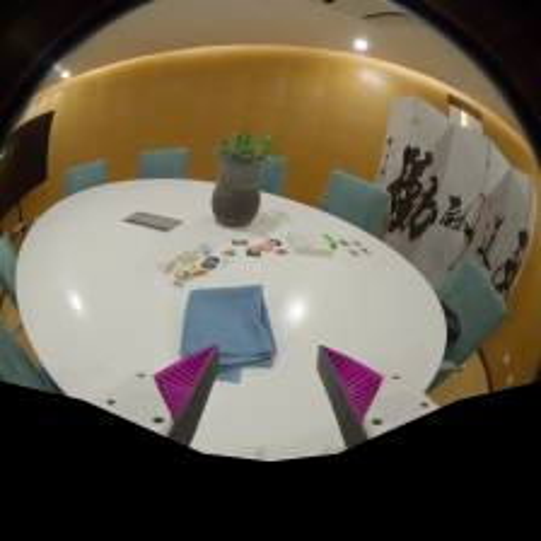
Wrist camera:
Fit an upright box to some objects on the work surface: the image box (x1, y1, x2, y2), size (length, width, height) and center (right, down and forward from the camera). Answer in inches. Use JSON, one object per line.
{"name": "blue folded cloth", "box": [181, 285, 278, 382], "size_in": [7.6, 7.3, 2.4], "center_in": [-3.4, 4.9, 16.3]}

